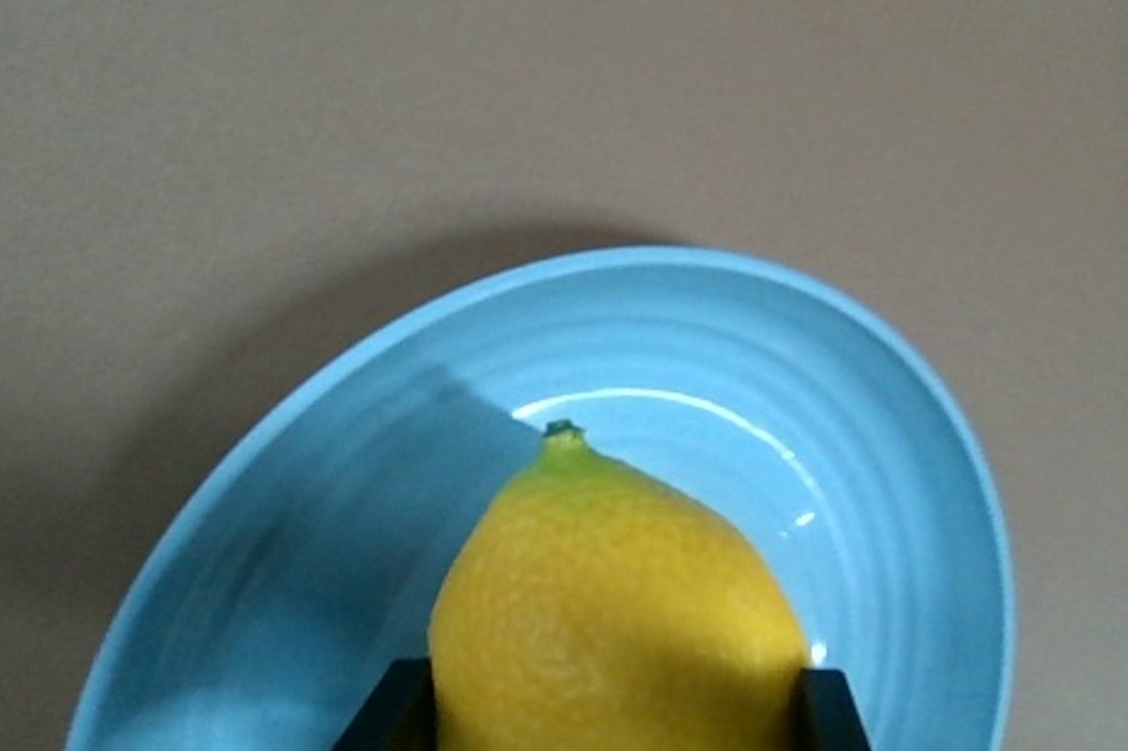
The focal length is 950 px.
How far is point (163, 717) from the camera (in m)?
0.151
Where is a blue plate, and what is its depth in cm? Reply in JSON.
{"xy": [727, 374], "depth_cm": 19.8}
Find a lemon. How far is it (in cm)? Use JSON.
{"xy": [616, 644], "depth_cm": 14.1}
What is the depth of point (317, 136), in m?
0.164
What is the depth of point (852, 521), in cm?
22.4
